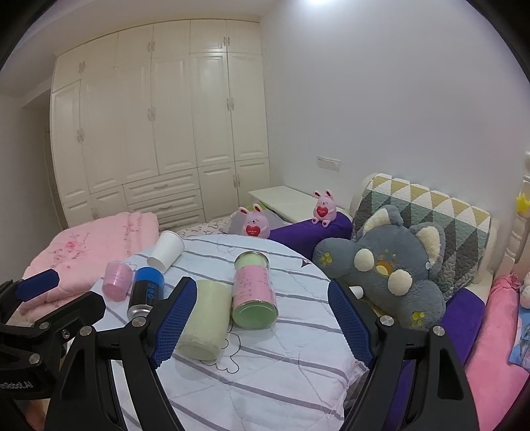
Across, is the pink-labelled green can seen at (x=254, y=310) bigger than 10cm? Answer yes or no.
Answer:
no
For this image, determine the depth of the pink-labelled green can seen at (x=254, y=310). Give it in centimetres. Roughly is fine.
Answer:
27
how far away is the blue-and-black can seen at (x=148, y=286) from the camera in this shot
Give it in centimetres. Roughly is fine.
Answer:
30
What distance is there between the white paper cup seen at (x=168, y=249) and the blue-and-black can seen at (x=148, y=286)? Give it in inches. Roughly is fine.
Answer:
6
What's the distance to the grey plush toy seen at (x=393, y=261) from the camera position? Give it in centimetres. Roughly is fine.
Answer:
62
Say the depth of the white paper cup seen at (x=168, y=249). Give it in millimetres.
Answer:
436
